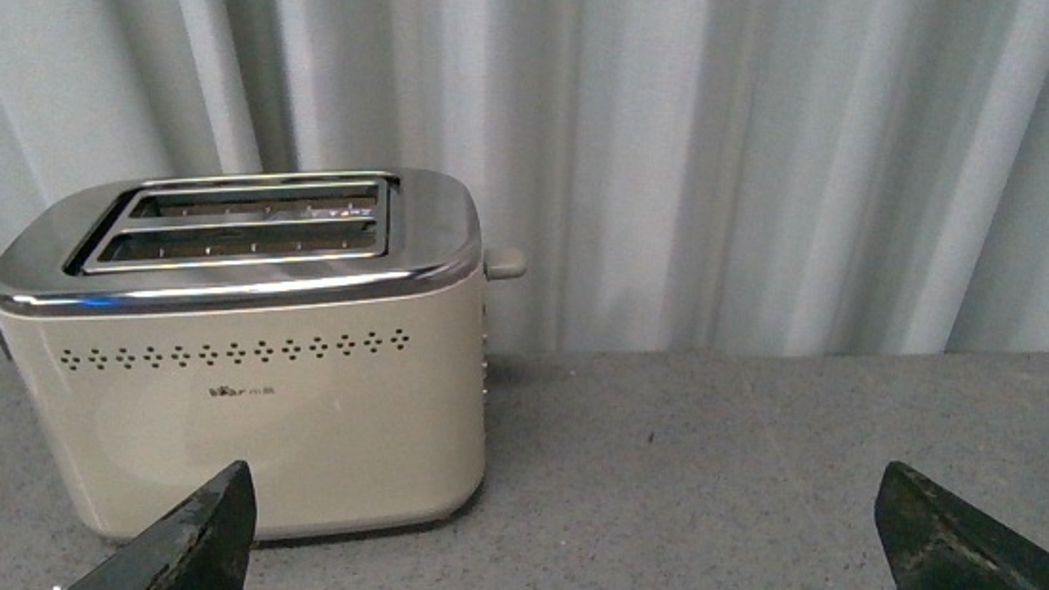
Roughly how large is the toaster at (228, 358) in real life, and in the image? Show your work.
Real size ≈ 23.3 cm
Edge pixels: (17, 368), (483, 347)
Size in the image = sqrt((483 - 17)^2 + (368 - 347)^2) = 466 px
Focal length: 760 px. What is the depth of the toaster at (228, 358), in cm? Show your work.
Distance = focal length * real size / size in the image = 760 * 23.3 / 466 = 38.0 cm
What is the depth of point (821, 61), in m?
0.54
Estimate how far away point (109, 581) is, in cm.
7.5
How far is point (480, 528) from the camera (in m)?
0.46
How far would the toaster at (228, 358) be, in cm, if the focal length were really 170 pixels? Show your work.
Distance = focal length * real size / size in the image = 170 * 23.3 / 466 = 8.5 cm
